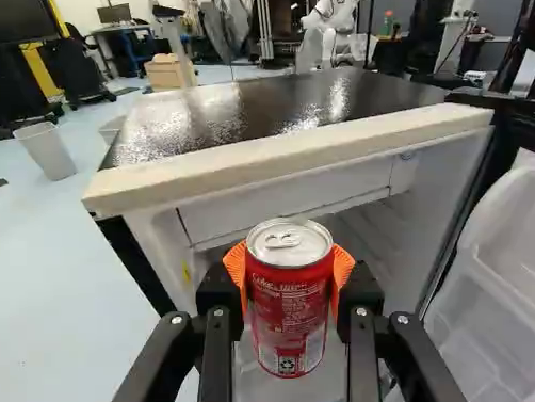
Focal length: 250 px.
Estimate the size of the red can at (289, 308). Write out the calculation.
Physical span ≈ 11.3 cm
Edges: (289, 219), (289, 376)
Apparent span = 376 − 219 = 157 px
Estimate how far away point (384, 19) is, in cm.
286.5
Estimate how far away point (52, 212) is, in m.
1.640
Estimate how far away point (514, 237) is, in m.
0.308
